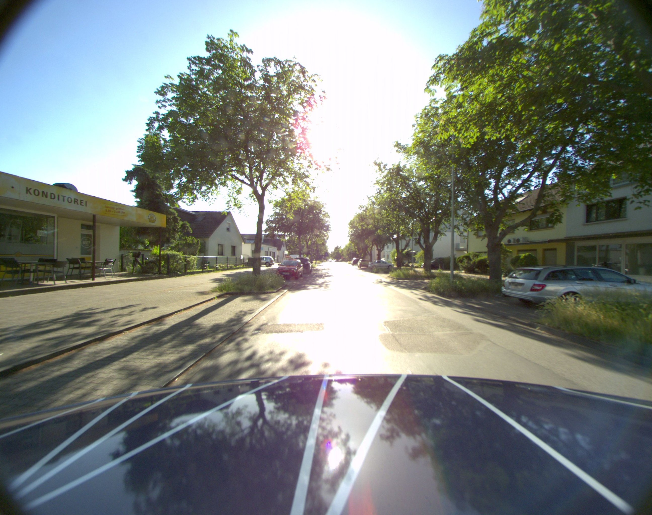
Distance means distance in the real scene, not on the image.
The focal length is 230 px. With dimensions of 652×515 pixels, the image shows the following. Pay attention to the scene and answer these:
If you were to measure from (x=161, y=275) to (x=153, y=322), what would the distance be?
364 inches

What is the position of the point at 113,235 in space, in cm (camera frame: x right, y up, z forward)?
(-1175, 133, 1257)

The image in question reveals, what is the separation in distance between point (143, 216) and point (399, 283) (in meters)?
15.2

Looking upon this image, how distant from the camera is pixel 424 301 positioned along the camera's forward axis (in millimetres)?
8801

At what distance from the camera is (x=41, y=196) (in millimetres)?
7309

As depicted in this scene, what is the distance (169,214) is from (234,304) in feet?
33.9

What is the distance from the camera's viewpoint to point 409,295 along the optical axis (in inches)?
410

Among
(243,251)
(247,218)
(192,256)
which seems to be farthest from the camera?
(243,251)

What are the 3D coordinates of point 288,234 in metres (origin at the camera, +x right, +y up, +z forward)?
(-5.39, 3.51, 31.70)

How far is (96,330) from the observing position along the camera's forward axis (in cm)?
476

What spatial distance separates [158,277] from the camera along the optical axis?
12.2 m

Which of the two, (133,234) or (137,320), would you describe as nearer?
(137,320)

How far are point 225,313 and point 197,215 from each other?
76.3 ft

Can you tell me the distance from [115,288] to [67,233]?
395 cm

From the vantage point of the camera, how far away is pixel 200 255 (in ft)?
71.1

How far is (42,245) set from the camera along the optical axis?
9.49 m

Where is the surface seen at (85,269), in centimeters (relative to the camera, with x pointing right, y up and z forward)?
(-1071, -43, 1013)

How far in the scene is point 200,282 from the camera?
12771 millimetres

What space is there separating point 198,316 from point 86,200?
281 inches

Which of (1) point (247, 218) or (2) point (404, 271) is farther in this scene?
(2) point (404, 271)

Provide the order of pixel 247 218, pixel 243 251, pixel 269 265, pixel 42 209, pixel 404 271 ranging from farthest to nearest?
pixel 243 251 → pixel 269 265 → pixel 404 271 → pixel 247 218 → pixel 42 209

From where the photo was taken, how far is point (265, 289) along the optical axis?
34.4 feet

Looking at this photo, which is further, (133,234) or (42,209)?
(133,234)
